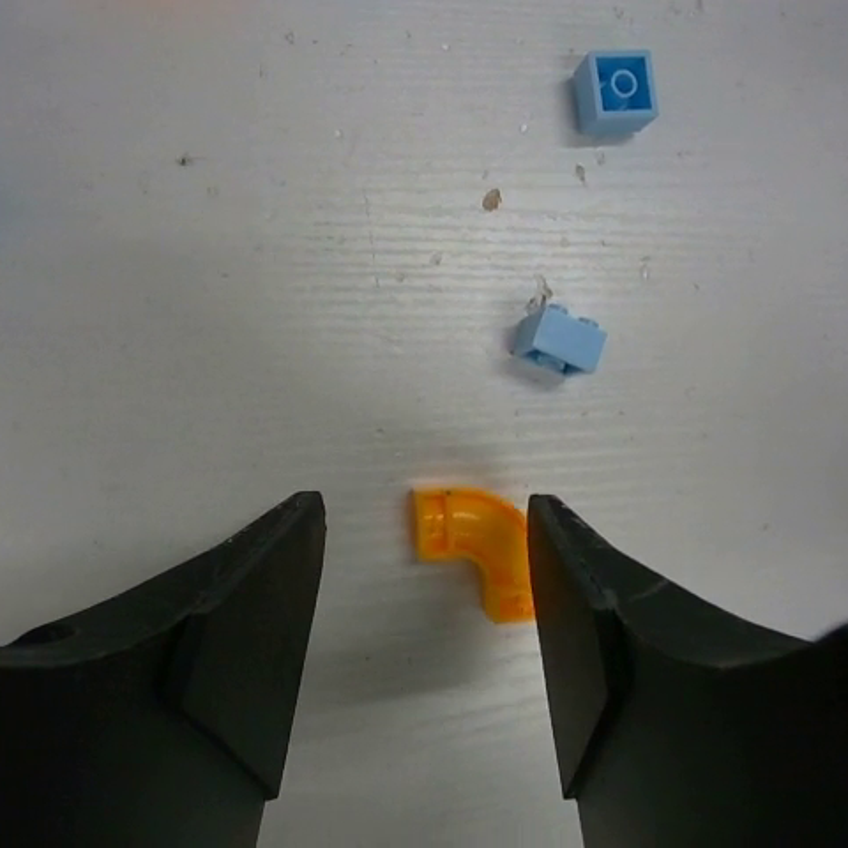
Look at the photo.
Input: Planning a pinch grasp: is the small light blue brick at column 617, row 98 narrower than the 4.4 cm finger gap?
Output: Yes.
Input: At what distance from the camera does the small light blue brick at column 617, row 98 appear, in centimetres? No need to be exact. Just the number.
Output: 16
